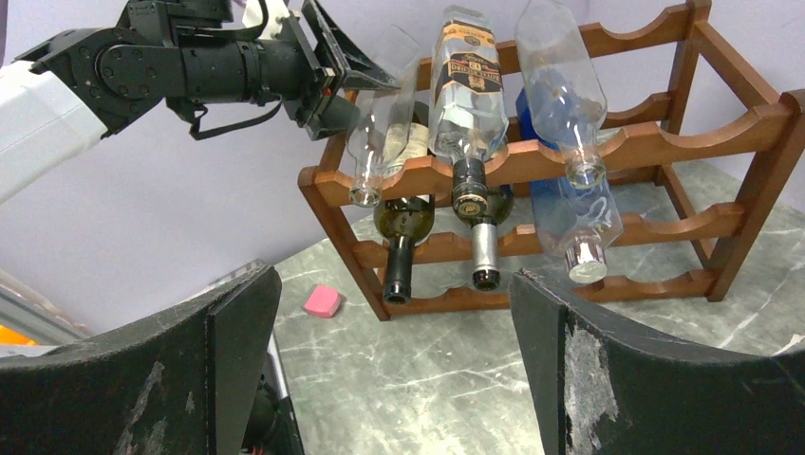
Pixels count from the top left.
how much further does the gripper need to advance to be level with the wine rack at pixel (767, 132)
Report lengths in centimetres. -> 18.6 centimeters.
Estimate the distance from the camera to the labelled bottle at pixel (468, 123). Report lengths in centimetres. -> The depth is 37.3 centimeters.
left or right for the wine rack at pixel (767, 132) -> Going by the photo, right.
Is the pointing axis of your fingers within 4.7 centimeters of the labelled bottle at pixel (468, 123)? Yes or no? -> no
